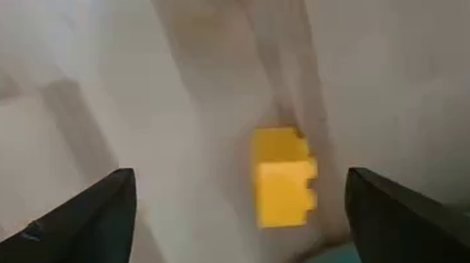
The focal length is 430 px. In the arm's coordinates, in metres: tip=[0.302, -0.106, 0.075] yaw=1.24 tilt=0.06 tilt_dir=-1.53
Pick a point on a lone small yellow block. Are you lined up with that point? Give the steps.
Lone small yellow block: at (282, 176)
Going straight down, the gripper lands at: (247, 87)
Offset right in the picture ≈ 0.015 m
Offset up in the picture ≈ -0.028 m
Picture right, in the arm's axes = (cos(yaw), sin(yaw)) = (cos(1.24), sin(1.24)) = (0.325, 0.946)
Picture up, in the arm's axes = (-sin(yaw), cos(yaw)) = (-0.946, 0.325)
Move = offset right × picture right + offset up × picture up = 0.015 × (0.325, 0.946) + (-0.028) × (-0.946, 0.325) = (0.031, 0.005) m
Goal = tip + move = (0.302, -0.106) + (0.031, 0.005) = (0.333, -0.101) m
Length of the move = √(0.031² + 0.005²) = 0.031 m
Lined up (within 0.02 m)? 0.031 ≥ 0.02, so no
